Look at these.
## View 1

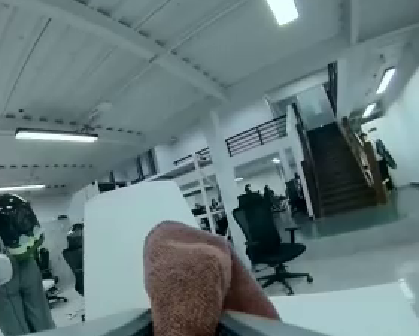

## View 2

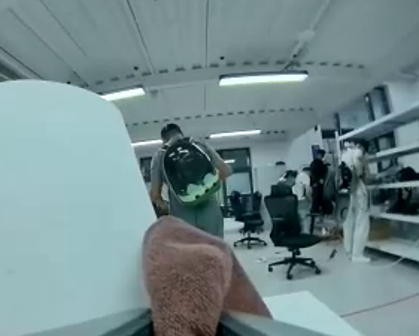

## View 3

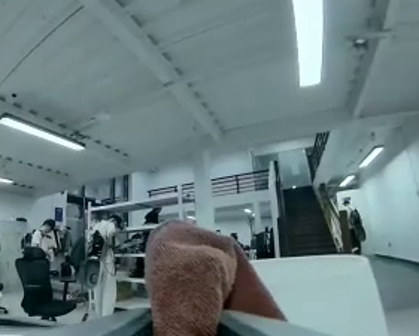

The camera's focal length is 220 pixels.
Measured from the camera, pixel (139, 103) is 2.78 m away.
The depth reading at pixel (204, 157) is 3.70 m.
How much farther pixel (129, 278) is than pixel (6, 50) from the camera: 1.51 m.
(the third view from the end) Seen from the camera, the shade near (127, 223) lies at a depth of 0.27 m.
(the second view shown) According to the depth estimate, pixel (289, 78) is 2.87 m from the camera.
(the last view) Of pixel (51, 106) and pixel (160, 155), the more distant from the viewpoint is pixel (160, 155).
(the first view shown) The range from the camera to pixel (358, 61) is 3.42 m.
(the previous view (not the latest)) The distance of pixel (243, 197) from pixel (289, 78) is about 2.62 m.
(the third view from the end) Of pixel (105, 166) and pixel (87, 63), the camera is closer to pixel (87, 63).
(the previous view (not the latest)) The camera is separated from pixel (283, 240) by 2.65 m.
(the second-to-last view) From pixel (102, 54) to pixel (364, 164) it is 3.60 m.
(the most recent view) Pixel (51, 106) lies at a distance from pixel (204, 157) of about 2.37 m.
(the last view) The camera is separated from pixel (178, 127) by 3.45 m.
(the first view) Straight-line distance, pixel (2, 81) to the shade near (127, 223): 2.79 m.
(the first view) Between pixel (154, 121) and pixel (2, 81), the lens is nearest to pixel (2, 81).
